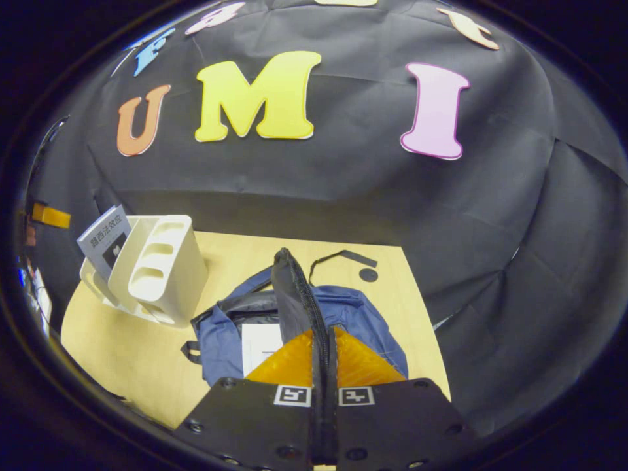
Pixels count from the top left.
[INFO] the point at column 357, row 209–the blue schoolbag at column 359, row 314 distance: 0.337m
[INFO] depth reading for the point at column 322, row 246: 0.713m
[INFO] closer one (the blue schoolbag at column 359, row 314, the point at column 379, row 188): the blue schoolbag at column 359, row 314
